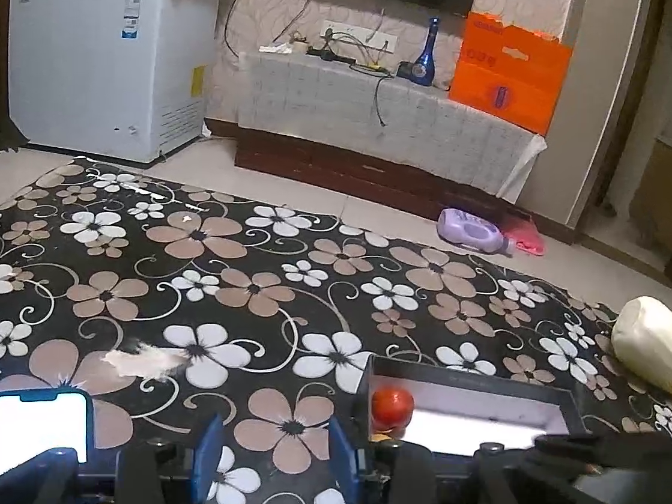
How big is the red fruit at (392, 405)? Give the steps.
Physical size: about 2.8 cm
Edges: (392, 387), (392, 429)
Size in the image = 429 - 387 = 42 px
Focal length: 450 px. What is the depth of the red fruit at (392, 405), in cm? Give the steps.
Depth = focal length * physical size / size in the image = 450 * 2.8 / 42 = 30.0 cm
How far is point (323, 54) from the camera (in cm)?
175.1
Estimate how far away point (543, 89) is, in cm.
129.2
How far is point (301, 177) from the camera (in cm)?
182.8
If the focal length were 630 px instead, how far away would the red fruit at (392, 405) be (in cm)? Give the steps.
Depth = focal length * physical size / size in the image = 630 * 2.8 / 42 = 42.0 cm
